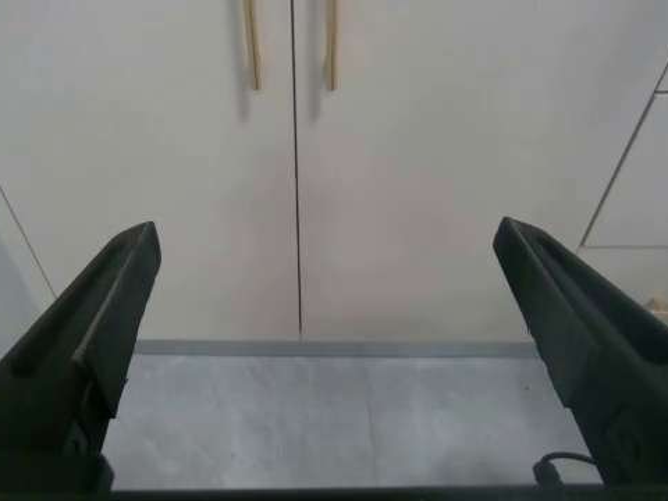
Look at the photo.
From the look of it, pixel (522, 472) is 28.9 inches from the camera.
The depth of pixel (68, 265) is 25.5 inches.
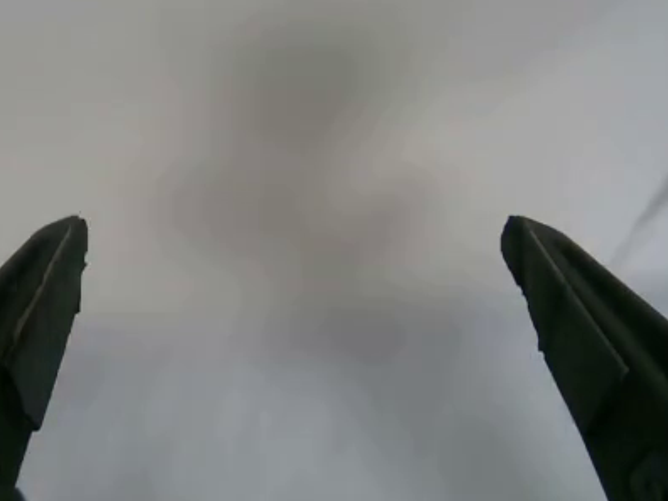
From the look of it, pixel (501, 307) is 25.2 inches from the camera.
The depth of pixel (140, 486) is 27.9 inches.
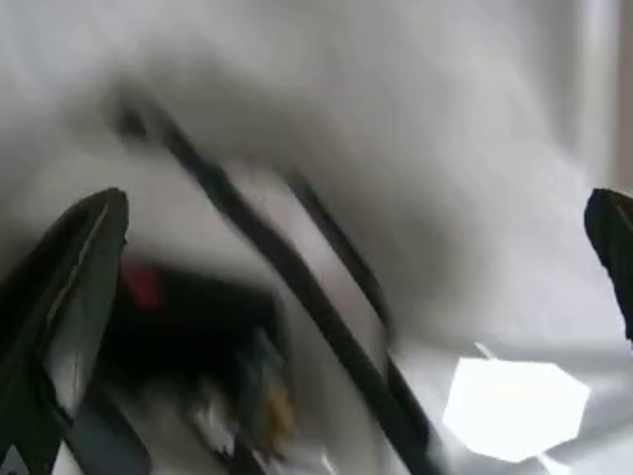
From the look of it, pixel (411, 318) is 30.1 inches from the camera.
The depth of pixel (590, 86) is 27.0 inches.
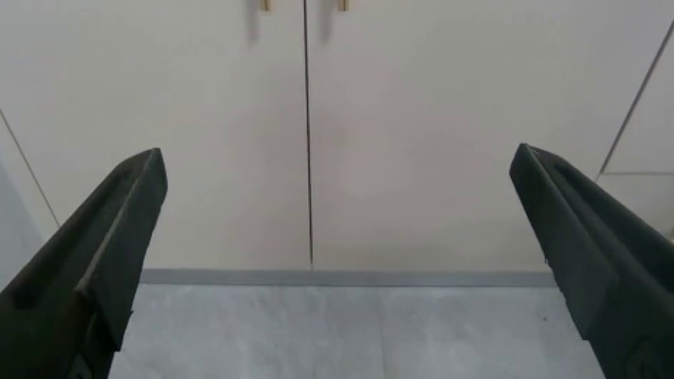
From the look of it, pixel (298, 144) is 24.5 inches from the camera.
The depth of pixel (514, 83) is 22.7 inches.
